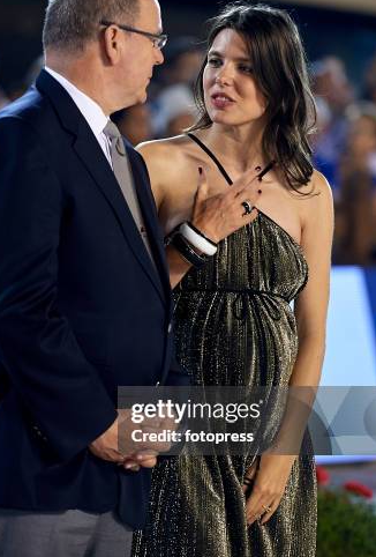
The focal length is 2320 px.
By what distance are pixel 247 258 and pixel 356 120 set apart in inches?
604

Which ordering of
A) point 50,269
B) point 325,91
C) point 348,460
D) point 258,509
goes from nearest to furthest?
1. point 50,269
2. point 258,509
3. point 348,460
4. point 325,91

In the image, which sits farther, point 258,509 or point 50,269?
point 258,509

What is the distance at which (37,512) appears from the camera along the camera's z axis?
374cm

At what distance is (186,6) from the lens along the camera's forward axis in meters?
22.5

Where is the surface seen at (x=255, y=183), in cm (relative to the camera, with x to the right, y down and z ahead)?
(13, -18, 439)

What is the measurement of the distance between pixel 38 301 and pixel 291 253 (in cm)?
126

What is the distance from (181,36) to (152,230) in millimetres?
18620

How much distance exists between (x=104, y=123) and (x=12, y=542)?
74cm

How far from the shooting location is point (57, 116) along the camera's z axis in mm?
3816

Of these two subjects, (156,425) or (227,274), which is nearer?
(156,425)

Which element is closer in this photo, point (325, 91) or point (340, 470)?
point (340, 470)

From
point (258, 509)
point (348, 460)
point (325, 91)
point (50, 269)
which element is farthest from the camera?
point (325, 91)

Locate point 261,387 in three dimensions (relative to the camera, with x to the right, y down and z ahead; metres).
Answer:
(0.15, 0.22, 4.70)

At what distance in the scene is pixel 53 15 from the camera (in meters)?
3.94

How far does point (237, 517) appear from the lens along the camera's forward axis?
15.2ft

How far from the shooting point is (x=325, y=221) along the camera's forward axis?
4.95 m

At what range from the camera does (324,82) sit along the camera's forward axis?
2069 centimetres

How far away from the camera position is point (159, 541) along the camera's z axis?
4.67m

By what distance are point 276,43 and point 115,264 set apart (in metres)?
1.02

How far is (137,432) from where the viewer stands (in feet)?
12.6

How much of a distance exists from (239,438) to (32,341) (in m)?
1.17

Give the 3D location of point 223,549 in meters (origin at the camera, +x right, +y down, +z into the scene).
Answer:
(0.07, 0.54, 4.60)
